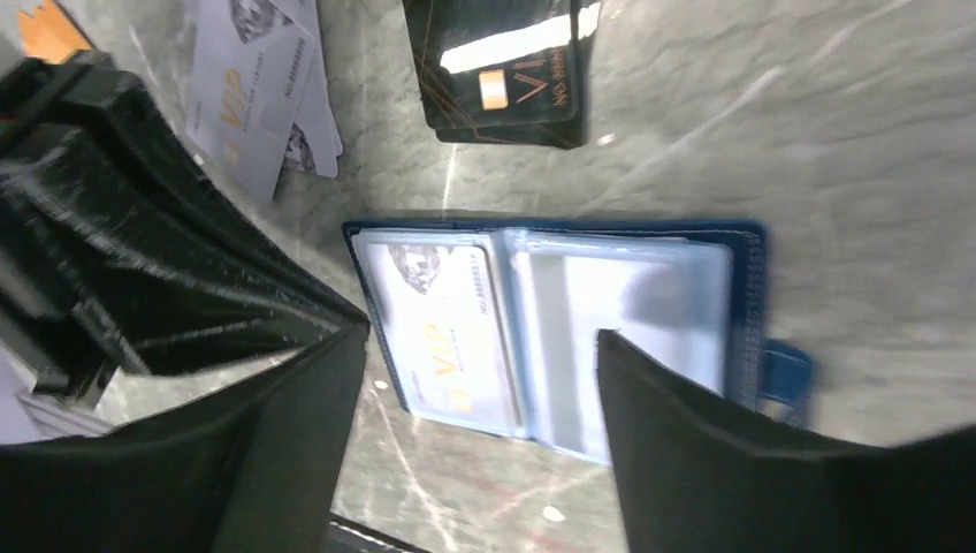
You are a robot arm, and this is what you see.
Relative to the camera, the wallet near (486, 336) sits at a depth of 7.6 in.
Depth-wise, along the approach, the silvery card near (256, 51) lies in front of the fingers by 4.2 in.
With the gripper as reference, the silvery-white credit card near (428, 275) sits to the left.
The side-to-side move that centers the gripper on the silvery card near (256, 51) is 3.5 in left.
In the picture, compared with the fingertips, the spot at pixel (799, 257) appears higher.
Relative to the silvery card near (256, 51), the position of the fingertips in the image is lower.
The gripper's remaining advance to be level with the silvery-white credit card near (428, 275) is 1.6 in.
